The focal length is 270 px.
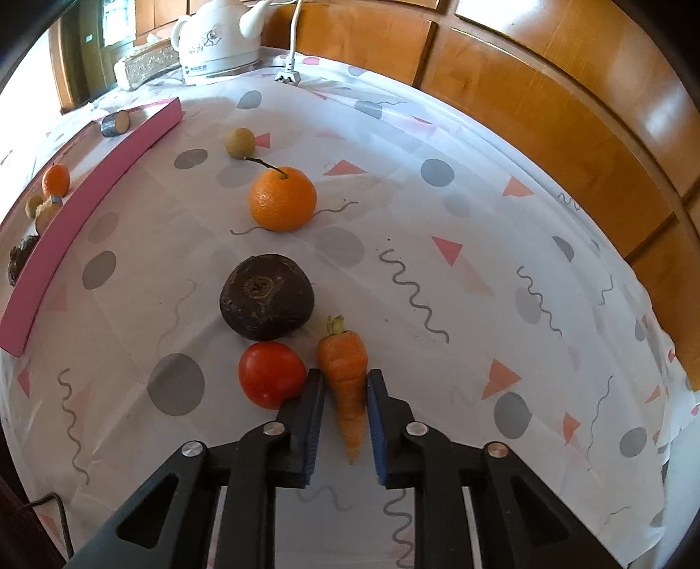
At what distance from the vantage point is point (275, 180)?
13.7 cm

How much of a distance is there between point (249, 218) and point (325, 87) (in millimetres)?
275

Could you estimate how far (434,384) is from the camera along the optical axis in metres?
0.133

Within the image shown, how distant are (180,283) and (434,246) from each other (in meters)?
0.163

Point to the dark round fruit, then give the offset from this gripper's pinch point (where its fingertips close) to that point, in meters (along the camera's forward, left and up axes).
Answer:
[266, 296], offset (-0.013, 0.035, 0.040)

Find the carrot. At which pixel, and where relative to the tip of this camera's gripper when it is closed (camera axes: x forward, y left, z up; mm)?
(346,372), offset (-18, 0, 8)

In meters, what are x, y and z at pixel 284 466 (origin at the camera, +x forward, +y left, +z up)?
(0.064, 0.017, -0.045)

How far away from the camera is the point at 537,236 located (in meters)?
0.187

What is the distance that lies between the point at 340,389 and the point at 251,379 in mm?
38

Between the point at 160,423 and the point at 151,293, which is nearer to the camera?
the point at 160,423

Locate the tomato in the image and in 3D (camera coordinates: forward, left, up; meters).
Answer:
[272, 378], at (0.102, 0.028, -0.029)

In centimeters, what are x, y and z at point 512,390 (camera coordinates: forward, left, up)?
(13.6, -10.4, -5.3)

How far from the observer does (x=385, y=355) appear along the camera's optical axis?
13.6cm

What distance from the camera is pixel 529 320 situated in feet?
0.537

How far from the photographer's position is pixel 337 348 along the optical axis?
0.383 ft

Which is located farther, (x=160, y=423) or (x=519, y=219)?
(x=519, y=219)

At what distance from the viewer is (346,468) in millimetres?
107

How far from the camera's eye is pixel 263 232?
0.155 metres

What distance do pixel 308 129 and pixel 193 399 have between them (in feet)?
0.797

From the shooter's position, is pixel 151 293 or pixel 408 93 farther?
pixel 408 93
